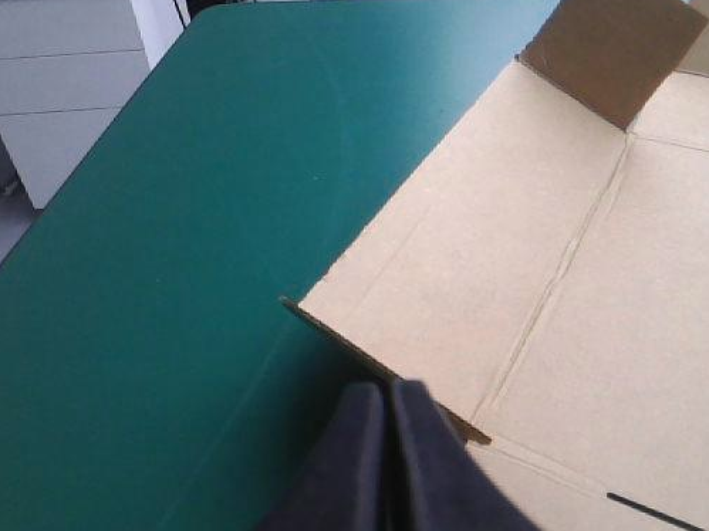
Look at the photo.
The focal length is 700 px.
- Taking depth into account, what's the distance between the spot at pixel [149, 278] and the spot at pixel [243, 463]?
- ~14.8 cm
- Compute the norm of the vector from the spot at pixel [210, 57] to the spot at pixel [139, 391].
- ~38.8 cm
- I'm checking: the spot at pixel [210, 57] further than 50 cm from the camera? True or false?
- true
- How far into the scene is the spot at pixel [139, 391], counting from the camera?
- ~35.6 cm
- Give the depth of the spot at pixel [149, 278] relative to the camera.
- ~42.0 cm
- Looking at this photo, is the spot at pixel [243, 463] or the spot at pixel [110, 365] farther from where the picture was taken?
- the spot at pixel [110, 365]
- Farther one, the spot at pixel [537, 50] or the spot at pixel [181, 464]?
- the spot at pixel [537, 50]
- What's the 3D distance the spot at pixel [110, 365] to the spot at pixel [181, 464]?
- ~7.9 cm
